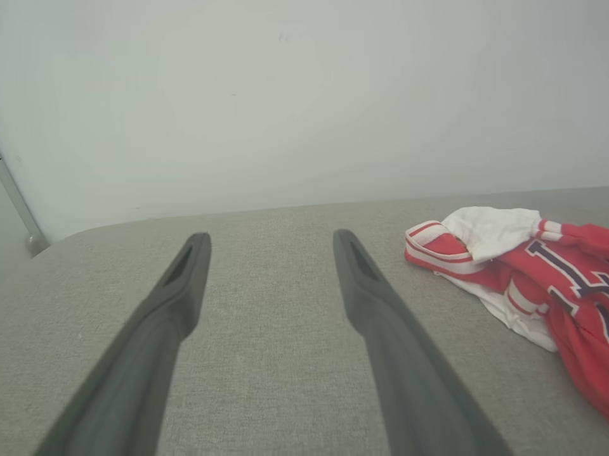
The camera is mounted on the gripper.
1. Which is closer to the camera if you compare the point at (159, 115) and the point at (347, 419)?
point at (347, 419)
2. How much farther away does the point at (109, 313) sit than the point at (330, 403) (cm)?
8.2
3. Is the distance from the camera to the point at (33, 367) smaller than the distance from the camera to the point at (603, 230)? Reply YES or NO.
NO.
4. Please report the distance between the lens and the point at (354, 420). Measure in cm.
20.5
5. I want to know how far the point at (109, 313) is from the point at (347, 419). Measure in cm.
24.3
6. From the point at (159, 115), how far is the point at (33, 367) (cm)?
50.7
